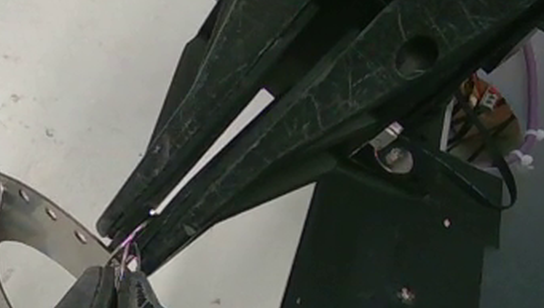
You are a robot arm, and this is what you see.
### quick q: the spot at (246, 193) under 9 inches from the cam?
Yes.

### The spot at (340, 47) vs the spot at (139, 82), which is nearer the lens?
It's the spot at (340, 47).

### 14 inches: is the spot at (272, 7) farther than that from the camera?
No.

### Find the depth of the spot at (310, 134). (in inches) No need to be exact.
The camera is 6 inches from the spot at (310, 134).

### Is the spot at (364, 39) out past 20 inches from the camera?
No.

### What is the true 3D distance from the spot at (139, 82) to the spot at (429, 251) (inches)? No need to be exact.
~9 inches

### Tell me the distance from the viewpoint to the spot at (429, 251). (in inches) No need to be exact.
19 inches from the camera.

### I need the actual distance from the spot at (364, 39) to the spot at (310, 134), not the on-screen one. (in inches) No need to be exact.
Around 1 inch, point to point.

